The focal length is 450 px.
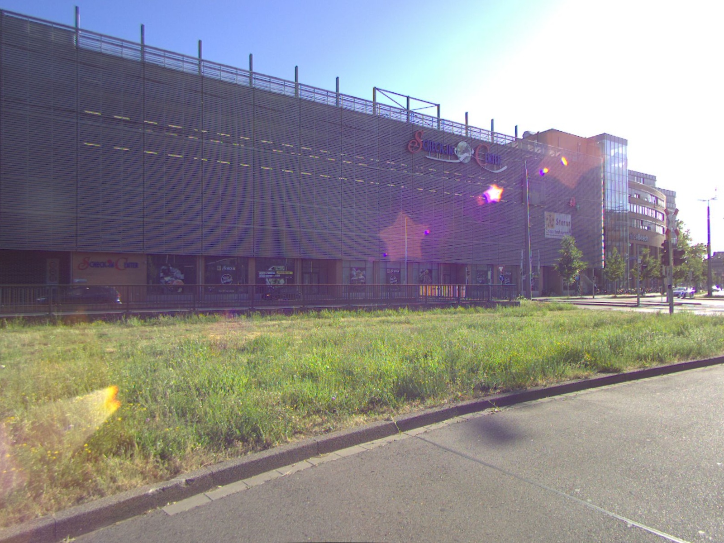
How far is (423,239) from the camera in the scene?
59.9 meters

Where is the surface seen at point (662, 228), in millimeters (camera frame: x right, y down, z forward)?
(13950, -1925, 21521)

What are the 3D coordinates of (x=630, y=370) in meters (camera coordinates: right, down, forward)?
(4.53, 1.62, 7.79)

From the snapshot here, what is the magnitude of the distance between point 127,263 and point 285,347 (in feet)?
123

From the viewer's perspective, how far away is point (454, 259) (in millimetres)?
65803

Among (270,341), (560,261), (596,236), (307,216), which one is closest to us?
(270,341)

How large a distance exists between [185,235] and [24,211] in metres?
12.9

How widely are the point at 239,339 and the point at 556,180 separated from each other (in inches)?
3029

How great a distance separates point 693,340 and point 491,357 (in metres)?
5.83

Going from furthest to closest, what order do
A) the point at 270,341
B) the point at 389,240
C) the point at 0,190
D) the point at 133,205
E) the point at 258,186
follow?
the point at 389,240 → the point at 258,186 → the point at 133,205 → the point at 0,190 → the point at 270,341

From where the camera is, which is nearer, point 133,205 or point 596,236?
point 133,205

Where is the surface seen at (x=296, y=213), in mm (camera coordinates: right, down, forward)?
(-7308, -6214, 49239)

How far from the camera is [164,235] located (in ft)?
136

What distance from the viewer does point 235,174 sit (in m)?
45.4

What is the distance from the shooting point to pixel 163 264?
41949 mm

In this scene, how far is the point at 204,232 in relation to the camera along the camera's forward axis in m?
43.6

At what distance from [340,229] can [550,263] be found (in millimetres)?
42107

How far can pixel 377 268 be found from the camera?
184 ft

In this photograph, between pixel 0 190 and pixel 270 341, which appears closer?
pixel 270 341

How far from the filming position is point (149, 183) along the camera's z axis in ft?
134

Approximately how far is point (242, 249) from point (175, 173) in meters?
9.50

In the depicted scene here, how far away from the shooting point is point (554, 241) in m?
74.9

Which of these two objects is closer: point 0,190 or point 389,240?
point 0,190
